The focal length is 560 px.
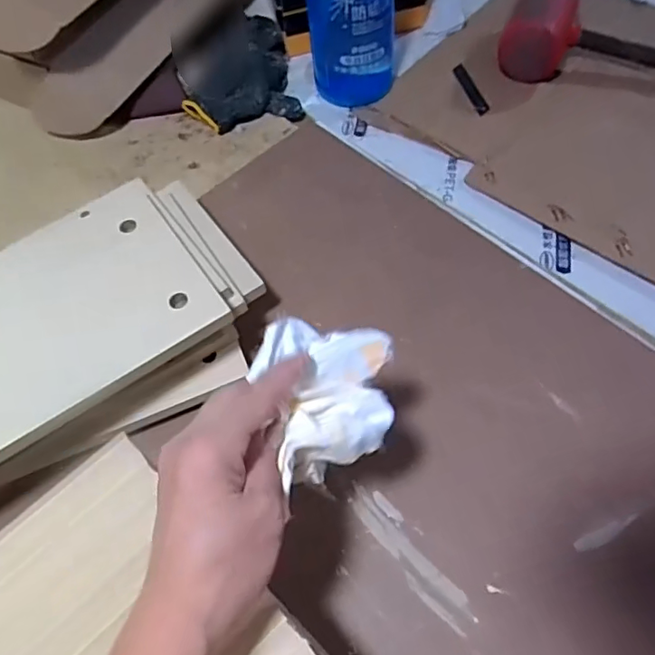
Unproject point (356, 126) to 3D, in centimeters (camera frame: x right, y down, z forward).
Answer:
(3.7, -25.6, 71.1)

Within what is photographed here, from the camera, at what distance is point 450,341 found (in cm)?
51.4

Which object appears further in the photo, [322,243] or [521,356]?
[322,243]

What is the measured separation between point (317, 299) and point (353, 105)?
32.0 cm

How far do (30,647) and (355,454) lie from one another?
0.212 meters

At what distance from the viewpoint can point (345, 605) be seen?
0.419 metres

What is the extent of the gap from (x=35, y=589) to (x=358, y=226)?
1.361ft

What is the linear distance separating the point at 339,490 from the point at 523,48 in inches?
22.95

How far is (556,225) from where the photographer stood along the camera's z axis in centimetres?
60.9

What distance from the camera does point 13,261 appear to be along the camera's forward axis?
476 mm

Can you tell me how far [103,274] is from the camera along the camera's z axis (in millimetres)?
462

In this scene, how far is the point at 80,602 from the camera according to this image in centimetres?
32.4

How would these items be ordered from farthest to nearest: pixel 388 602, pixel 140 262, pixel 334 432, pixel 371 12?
pixel 371 12 → pixel 140 262 → pixel 388 602 → pixel 334 432

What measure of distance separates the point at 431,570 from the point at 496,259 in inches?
11.69

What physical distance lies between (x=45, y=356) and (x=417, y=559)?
0.326 meters

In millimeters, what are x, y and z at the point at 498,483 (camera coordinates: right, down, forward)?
(141, 129, 461)

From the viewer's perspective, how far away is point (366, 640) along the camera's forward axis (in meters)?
0.407

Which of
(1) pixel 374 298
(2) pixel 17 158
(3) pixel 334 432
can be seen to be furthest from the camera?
(2) pixel 17 158

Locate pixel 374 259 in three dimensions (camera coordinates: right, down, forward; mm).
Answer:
(47, -68, 554)

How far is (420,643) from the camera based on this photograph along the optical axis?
1.323 ft

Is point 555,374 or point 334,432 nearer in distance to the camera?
point 334,432

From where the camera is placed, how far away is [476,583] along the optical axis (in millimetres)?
422
